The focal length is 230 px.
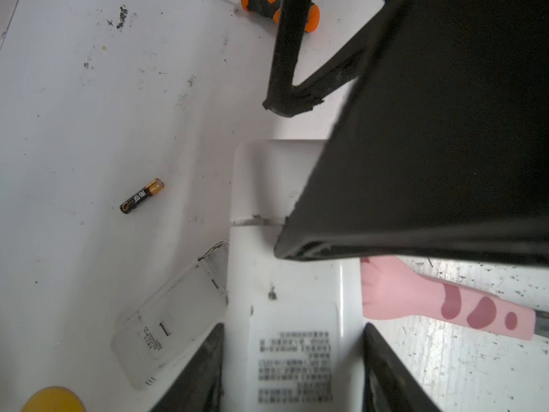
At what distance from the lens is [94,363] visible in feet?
0.76

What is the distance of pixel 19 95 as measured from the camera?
280mm

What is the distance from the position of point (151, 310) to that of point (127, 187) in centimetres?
11.4

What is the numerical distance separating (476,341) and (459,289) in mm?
59

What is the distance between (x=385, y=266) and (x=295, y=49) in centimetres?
13.9

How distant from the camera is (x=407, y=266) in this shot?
0.16 metres

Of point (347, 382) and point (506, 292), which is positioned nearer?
point (347, 382)

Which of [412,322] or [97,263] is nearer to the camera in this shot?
[412,322]

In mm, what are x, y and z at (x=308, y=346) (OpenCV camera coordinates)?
(12, 46, 82)

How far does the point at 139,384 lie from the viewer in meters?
0.20

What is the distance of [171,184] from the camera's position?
9.27 inches

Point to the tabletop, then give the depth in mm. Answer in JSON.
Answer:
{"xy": [71, 106], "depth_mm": 266}

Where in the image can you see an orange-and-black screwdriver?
[278,10]

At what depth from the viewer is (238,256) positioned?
91 mm

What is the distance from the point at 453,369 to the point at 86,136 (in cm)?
39.7

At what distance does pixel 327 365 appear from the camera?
8.0 cm

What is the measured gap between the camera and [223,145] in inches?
9.05

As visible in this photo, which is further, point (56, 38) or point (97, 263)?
point (56, 38)

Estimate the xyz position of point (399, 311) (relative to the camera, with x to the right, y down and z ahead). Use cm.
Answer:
(8.8, 6.9, 15.7)
